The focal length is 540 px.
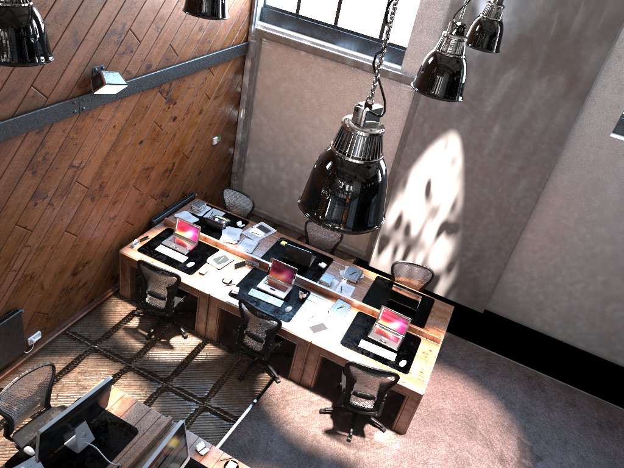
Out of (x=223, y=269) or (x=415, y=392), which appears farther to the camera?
(x=223, y=269)

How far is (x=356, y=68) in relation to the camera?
303 inches

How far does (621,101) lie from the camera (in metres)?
6.54

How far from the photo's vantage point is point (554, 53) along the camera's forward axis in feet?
20.7

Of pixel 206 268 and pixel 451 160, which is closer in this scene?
pixel 206 268

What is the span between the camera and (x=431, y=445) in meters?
6.23

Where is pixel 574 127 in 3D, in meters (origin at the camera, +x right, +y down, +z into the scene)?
(3.35, -1.35, 6.88)

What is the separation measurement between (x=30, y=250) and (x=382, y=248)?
4.94 m

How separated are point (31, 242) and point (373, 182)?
174 inches

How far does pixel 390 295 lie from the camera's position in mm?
7007

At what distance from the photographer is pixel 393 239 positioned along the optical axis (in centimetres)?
833

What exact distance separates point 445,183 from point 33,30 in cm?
560

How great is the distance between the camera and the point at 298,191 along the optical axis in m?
9.03

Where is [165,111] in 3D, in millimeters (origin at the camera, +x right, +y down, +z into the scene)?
(-1860, -1551, 6858)

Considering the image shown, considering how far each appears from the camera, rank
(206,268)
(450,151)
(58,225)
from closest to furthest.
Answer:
(58,225)
(206,268)
(450,151)

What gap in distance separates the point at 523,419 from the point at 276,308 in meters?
3.44

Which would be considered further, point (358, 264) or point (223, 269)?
point (358, 264)

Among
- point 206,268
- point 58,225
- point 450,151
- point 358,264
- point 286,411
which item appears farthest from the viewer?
point 358,264

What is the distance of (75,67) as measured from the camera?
17.1 feet

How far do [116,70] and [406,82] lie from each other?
12.4 ft

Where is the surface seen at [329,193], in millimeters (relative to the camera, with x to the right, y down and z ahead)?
(84, -189, 2523)

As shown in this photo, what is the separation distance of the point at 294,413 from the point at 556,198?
14.8ft

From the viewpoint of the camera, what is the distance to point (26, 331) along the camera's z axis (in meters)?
6.03
